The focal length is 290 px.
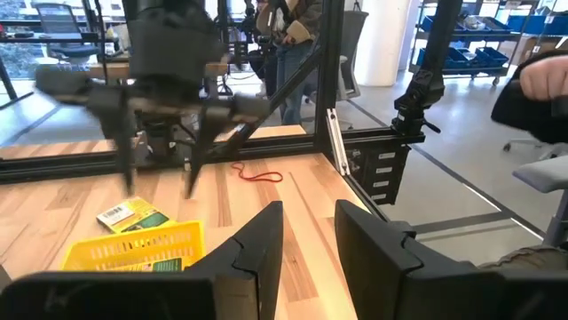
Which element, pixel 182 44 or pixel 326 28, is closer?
pixel 182 44

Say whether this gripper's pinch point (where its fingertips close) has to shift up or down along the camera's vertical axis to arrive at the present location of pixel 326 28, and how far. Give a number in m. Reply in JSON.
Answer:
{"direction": "up", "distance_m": 0.283}

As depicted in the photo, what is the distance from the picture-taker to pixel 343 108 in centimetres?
356.3

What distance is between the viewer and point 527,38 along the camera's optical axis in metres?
4.461

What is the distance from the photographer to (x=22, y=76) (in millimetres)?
3717

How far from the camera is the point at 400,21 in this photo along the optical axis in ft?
12.628

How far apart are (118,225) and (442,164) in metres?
2.559

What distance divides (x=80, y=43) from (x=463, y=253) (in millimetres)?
4500

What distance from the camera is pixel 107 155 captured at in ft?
2.076

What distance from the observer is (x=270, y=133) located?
766 mm

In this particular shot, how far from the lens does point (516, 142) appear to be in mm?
2755

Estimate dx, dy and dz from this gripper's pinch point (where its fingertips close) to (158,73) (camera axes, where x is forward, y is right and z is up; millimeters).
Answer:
(104, -105, 86)

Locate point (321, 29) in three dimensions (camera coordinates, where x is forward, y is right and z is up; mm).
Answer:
(567, 71, 263)

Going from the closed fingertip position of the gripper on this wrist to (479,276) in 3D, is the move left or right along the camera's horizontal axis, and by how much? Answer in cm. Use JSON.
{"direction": "right", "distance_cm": 1.6}

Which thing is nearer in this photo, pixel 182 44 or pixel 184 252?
pixel 182 44

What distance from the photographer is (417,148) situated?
272.9 centimetres

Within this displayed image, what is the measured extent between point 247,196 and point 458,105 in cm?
426.4

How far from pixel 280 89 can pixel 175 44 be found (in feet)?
1.311

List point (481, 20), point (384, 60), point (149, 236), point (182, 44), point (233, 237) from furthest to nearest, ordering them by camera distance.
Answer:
point (481, 20), point (384, 60), point (149, 236), point (182, 44), point (233, 237)

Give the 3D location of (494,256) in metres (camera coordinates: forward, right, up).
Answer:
(1.539, 1.131, -0.507)

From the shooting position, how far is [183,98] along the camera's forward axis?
0.243 meters

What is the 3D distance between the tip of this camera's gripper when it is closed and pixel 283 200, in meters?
0.413

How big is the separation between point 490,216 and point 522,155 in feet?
3.986

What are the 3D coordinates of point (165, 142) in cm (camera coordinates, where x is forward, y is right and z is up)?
(59.9, -25.2, 4.2)

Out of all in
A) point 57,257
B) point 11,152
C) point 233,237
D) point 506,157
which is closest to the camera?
point 233,237

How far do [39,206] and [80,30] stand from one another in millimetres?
4026

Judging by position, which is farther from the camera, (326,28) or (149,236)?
(326,28)
